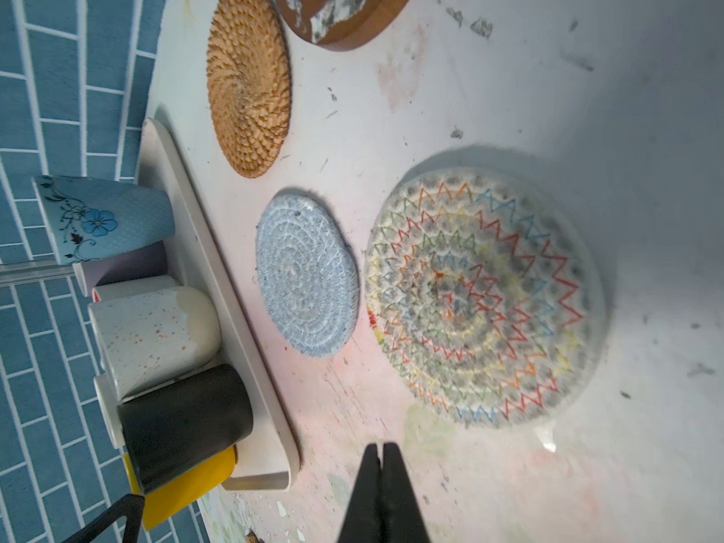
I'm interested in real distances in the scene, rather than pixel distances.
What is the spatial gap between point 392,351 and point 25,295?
876 millimetres

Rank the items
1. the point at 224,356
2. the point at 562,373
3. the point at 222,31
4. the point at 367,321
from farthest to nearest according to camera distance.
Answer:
the point at 224,356 → the point at 222,31 → the point at 367,321 → the point at 562,373

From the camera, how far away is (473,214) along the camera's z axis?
0.382 ft

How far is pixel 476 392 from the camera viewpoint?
133mm

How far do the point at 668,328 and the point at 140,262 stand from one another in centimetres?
49.5

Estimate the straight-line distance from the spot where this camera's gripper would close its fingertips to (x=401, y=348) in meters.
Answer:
0.071

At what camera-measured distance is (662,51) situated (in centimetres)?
7.8

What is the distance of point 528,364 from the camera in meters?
0.115

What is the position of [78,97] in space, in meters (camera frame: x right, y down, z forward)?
(-0.333, -0.191, 0.390)

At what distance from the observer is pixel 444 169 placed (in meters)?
0.122

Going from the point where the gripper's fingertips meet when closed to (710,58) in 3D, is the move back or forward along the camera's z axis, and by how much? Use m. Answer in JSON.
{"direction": "back", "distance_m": 0.020}

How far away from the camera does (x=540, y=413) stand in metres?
0.115

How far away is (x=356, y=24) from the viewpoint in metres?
0.135

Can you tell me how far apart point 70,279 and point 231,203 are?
2.324 ft

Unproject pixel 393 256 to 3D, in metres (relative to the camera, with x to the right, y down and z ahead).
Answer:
(0.016, -0.006, 0.149)

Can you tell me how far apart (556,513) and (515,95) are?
0.154 m

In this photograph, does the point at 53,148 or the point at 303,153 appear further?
the point at 53,148

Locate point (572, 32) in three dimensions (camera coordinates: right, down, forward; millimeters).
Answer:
(63, -66, 90)

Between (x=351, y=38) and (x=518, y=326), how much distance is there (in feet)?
0.452

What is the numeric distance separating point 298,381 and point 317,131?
0.176m

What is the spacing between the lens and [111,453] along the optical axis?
0.663 metres

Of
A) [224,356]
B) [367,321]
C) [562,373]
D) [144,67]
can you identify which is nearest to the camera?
[562,373]

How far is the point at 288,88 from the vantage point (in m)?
0.185

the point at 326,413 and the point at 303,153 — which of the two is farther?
the point at 326,413

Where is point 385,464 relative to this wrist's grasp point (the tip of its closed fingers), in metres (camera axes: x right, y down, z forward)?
(0.002, -0.005, -0.012)

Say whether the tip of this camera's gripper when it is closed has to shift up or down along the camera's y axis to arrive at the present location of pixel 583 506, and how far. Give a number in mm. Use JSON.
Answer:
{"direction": "down", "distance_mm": 31}

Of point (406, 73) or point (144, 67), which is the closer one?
point (406, 73)
